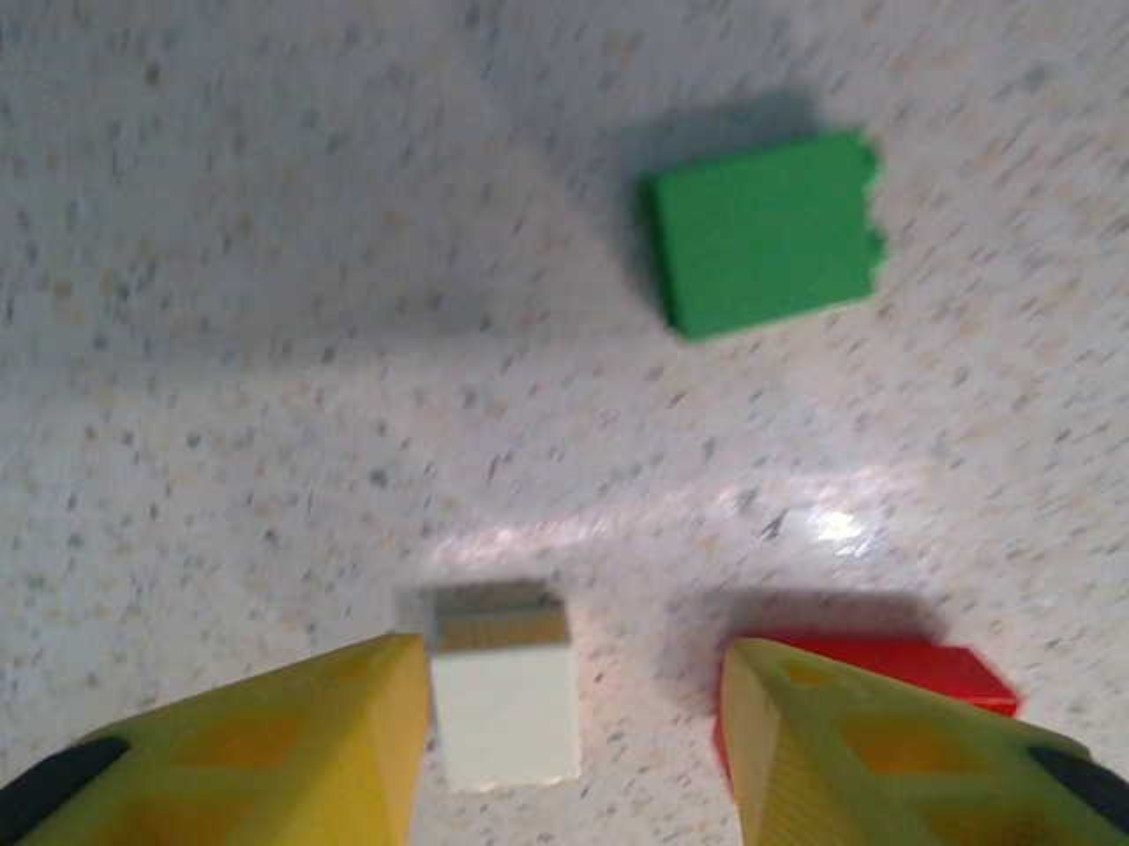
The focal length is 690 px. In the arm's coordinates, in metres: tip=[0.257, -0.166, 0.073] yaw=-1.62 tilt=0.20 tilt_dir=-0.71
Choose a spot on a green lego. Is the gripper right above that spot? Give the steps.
Green lego: pixel (766, 237)
Spot straight below the gripper: (539, 488)
Offset right in the picture ≈ 0.040 m
Offset up in the picture ≈ 0.055 m
Picture right, in the arm's axes = (cos(yaw), sin(yaw)) = (cos(-1.62), sin(-1.62)) = (-0.049, -0.999)
Picture up, in the arm's axes = (-sin(yaw), cos(yaw)) = (0.999, -0.049)
Move = offset right · picture right + offset up · picture up = 0.040 · (-0.049, -0.999) + 0.055 · (0.999, -0.049) = (0.053, -0.043) m
Target = tip + move = (0.257, -0.166) + (0.053, -0.043) = (0.310, -0.209) m
Length of the move = √(0.053² + (-0.043)²) = 0.068 m
Lined up (within 0.02 m)? 0.068 ≥ 0.02, so no
